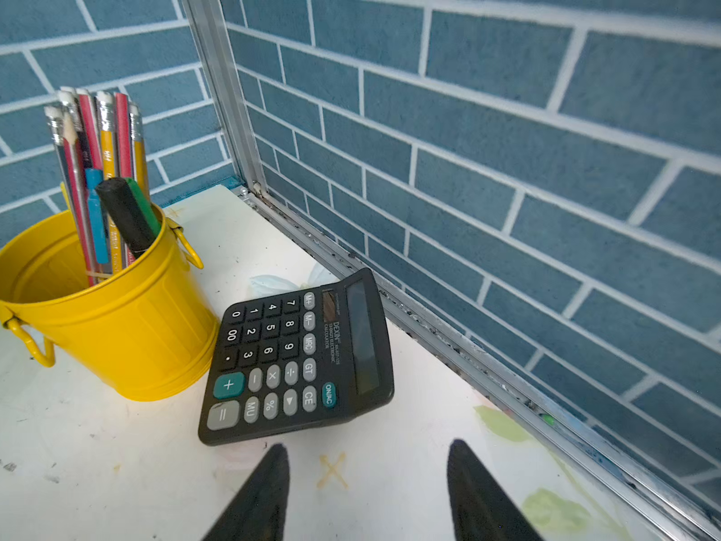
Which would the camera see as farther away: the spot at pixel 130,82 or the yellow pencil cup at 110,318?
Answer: The spot at pixel 130,82 is the farther one.
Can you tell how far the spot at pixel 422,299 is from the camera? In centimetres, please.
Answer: 35.6cm or so.
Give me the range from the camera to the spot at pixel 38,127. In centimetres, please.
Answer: Its depth is about 33.0cm.
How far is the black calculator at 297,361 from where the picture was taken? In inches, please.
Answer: Its depth is about 9.4in.
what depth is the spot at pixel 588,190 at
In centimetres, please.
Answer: Somewhere near 18.6cm.
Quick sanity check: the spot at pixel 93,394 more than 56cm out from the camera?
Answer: no
